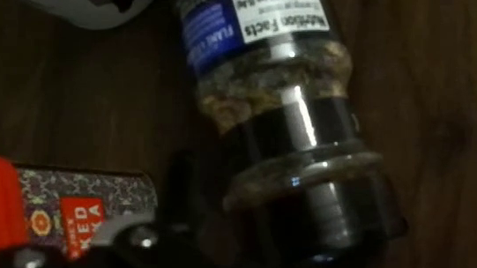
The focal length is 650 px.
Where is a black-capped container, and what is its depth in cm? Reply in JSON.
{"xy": [309, 197], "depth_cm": 18.0}
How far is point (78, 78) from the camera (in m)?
0.280
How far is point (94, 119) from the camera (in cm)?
27.3
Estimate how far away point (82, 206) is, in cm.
21.0
